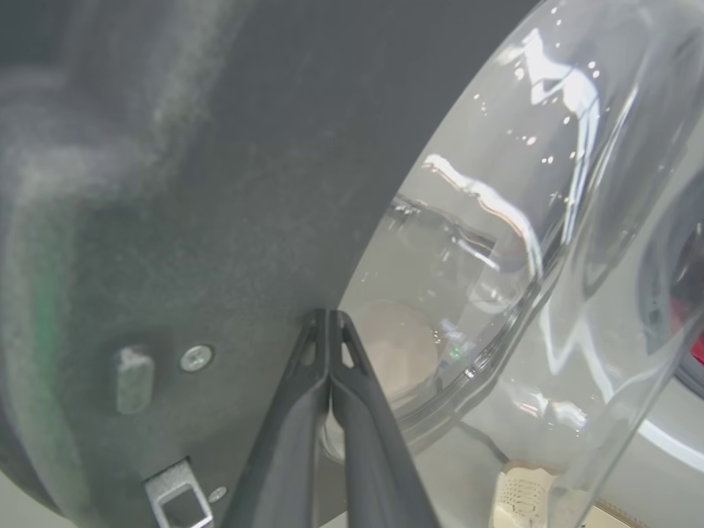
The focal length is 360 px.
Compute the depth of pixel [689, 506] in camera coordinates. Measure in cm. 41.4 centimeters
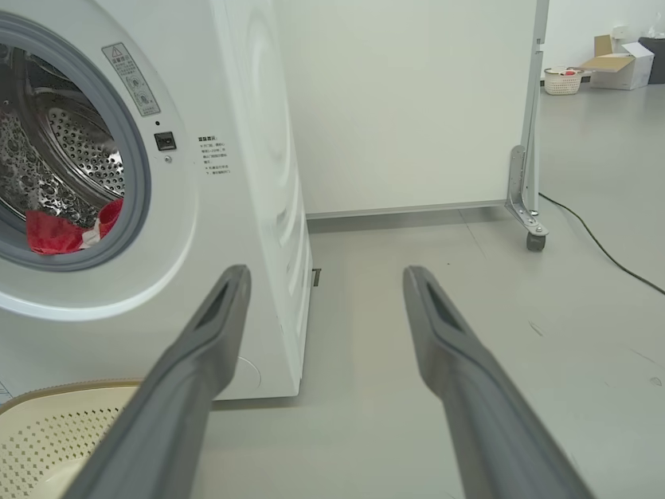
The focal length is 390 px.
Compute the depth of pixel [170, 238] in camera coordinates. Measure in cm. 47.1 centimeters
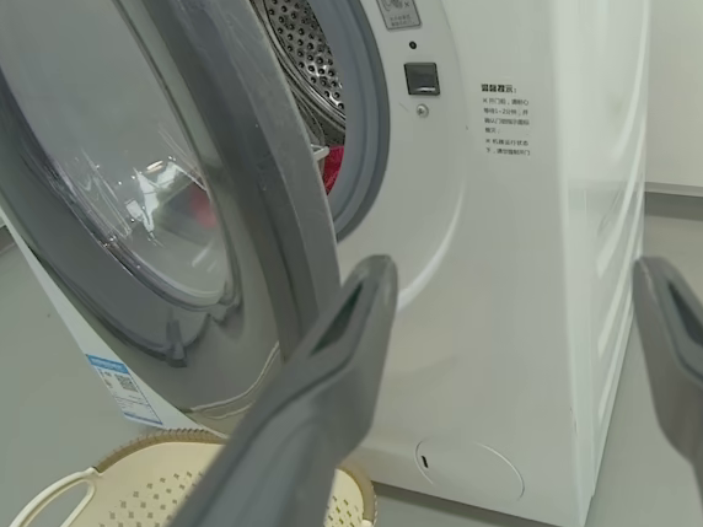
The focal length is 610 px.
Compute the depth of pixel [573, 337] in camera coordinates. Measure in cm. 39.0 centimeters
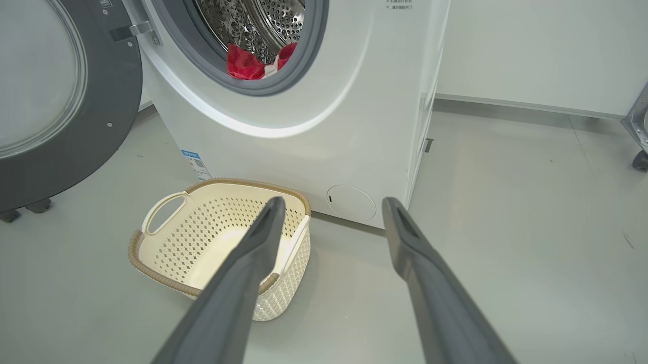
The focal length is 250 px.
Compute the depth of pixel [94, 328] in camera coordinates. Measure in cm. 42.2 centimeters
